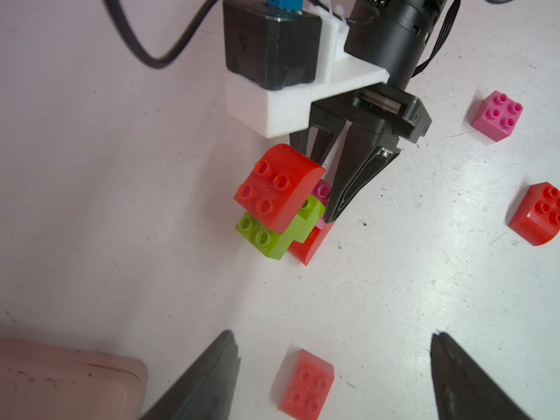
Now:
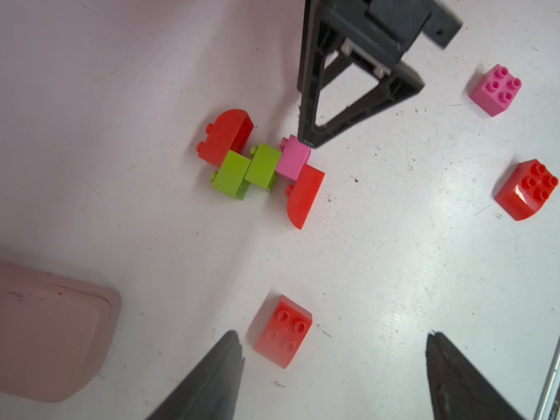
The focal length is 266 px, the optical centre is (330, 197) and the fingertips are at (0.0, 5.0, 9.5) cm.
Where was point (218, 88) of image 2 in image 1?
[223, 150]
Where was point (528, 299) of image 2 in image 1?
[557, 327]
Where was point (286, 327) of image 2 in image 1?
[308, 385]
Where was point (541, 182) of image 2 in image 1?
[555, 205]
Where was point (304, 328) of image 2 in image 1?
[327, 384]
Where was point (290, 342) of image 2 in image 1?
[314, 401]
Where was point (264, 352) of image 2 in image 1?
[290, 412]
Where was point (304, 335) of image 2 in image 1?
[327, 391]
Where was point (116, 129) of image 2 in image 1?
[131, 203]
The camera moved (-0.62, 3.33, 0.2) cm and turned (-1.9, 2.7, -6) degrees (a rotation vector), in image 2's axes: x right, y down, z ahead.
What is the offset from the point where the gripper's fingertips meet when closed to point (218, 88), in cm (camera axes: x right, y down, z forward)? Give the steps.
In image 1: (223, 150)
Lens distortion: small, but non-square pixels can throw off triangulation
Depth by eye ≈ 24.5 cm
Right of the camera ≈ -10.3 cm
Down from the camera ≈ -9.4 cm
Offset = (right, down, depth) - fingertips = (-10.3, -9.4, 24.5) - (0.0, 5.0, 9.5) = (-10.3, -14.4, 15.0) cm
Would closing now pinch that exact spot? no
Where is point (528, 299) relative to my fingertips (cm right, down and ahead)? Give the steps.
In image 1: (557, 327)
Lens distortion: small
With the camera's turn undone = (557, 327) rotated by (1.9, -2.7, 6) degrees = (519, 333)
Shift in y = 333 - 299 = 34 px
Pixels from centre = 333 - 197 = 136 px
Depth = (focal length × move down - pixels from centre × move ahead) / shift = (266 × 3.33 - 136 × 0.2) / 34 = (885.78 - 27.2) / 34 = 858.58 / 34 = 25.3 cm
Right of the camera ≈ 18.9 cm
Down from the camera ≈ 9.1 cm
Offset = (right, down, depth) - fingertips = (18.9, 9.1, 25.3) - (0.0, 5.0, 9.5) = (18.9, 4.1, 15.8) cm
Would closing now pinch that exact spot? no
